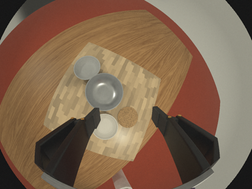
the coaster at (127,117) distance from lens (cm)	35.0
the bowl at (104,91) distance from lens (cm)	33.9
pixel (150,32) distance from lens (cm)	52.9
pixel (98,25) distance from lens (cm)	39.9
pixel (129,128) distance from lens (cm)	34.7
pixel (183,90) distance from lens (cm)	148.1
